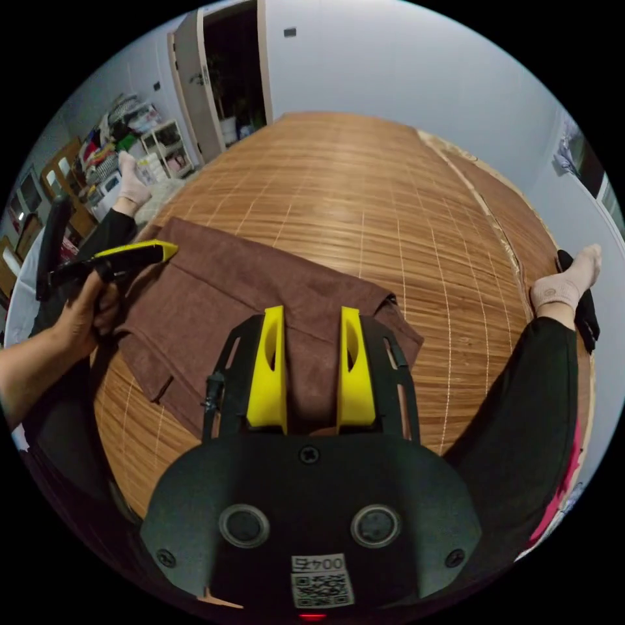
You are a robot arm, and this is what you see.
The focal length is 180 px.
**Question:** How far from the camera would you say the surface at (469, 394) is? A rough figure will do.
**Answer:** approx. 162 millimetres

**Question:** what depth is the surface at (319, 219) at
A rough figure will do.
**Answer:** approx. 266 millimetres

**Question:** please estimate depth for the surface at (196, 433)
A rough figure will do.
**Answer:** approx. 145 millimetres

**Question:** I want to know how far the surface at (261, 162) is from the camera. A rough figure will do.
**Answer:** approx. 364 millimetres

